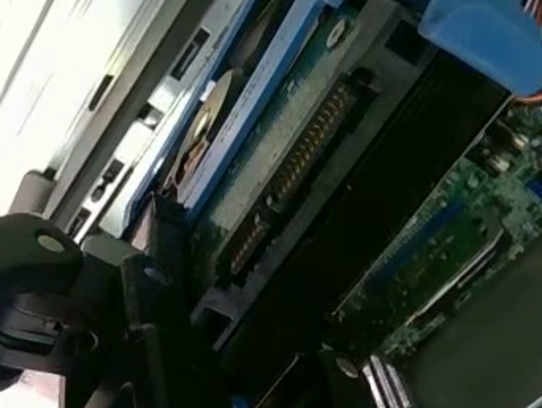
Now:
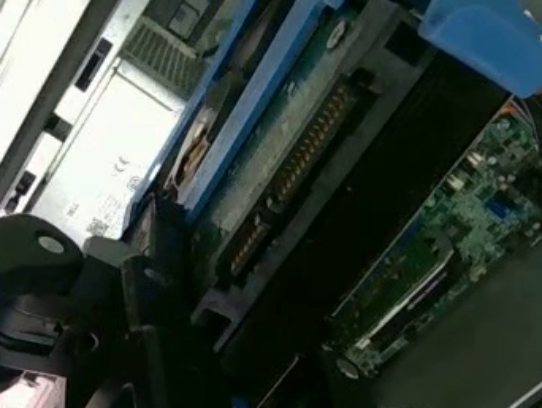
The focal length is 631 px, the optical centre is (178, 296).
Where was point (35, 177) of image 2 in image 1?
[123, 165]
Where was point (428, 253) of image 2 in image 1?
[476, 233]
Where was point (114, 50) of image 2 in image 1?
[211, 40]
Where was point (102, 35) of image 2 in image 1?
[200, 25]
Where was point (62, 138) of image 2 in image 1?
[152, 127]
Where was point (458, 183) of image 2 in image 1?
[504, 164]
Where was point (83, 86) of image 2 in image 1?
[177, 75]
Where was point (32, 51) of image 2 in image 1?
[86, 38]
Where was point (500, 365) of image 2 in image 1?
out of view
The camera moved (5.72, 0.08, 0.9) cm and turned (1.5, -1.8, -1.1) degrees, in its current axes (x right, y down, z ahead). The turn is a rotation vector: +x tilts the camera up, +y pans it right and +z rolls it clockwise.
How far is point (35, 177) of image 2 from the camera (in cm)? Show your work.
In image 1: (123, 165)
Lens distortion: small
With the camera's turn undone = (123, 165) rotated by (-1.5, 1.8, 1.1) degrees = (146, 182)
Disparity in x = 146 - 35 = 111 px
Pixels from centre = 146 - 178 = -32 px
Depth = (focal length · move right - pixels from centre · move ahead) / disparity = (631 · 5.72 - (-32) · 0.9) / 111 = (3609.32 - (-28.8)) / 111 = 3638.12 / 111 = 32.8 cm
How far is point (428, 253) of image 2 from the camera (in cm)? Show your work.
In image 1: (476, 233)
Lens distortion: small
With the camera's turn undone = (476, 233) rotated by (-1.5, 1.8, 1.1) degrees = (501, 255)
Disparity in x = 501 - 428 = 73 px
Pixels from centre = 501 - 178 = 323 px
Depth = (focal length · move right - pixels from centre · move ahead) / disparity = (631 · 5.72 - 323 · 0.9) / 73 = (3609.32 - 290.7) / 73 = 3318.62 / 73 = 45.5 cm
